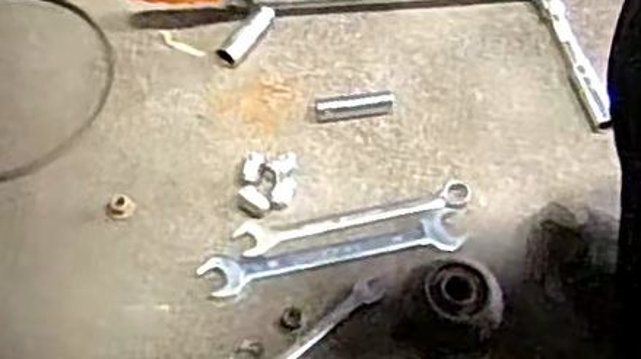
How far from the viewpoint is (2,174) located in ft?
2.884

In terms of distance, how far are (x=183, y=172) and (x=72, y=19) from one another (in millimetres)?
231

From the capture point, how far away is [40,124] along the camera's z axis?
912 millimetres

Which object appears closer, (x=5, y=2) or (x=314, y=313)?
(x=314, y=313)

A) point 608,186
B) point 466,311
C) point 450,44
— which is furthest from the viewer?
point 450,44

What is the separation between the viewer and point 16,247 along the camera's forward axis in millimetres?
840

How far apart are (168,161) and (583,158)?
16.03 inches

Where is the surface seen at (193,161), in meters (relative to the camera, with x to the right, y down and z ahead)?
(-0.122, -0.018, 0.897)

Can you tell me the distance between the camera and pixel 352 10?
101.9 centimetres

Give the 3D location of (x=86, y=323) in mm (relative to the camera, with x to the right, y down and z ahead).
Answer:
(-199, 123, 800)

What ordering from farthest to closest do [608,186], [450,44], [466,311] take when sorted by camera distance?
[450,44] > [608,186] > [466,311]

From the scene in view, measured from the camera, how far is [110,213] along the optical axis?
2.804 feet

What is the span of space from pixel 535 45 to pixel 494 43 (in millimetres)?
45

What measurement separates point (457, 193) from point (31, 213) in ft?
1.302

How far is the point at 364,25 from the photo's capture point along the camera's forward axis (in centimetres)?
100.7

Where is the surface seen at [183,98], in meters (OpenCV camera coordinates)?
(-0.138, -0.082, 0.940)

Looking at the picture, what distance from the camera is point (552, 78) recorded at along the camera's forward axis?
3.230 feet

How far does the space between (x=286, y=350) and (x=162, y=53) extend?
358 millimetres

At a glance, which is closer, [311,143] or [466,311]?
[466,311]

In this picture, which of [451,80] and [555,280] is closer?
[555,280]

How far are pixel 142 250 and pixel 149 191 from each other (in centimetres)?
6.3

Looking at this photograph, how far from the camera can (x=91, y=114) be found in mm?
921

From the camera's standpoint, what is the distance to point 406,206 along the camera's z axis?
2.899 ft
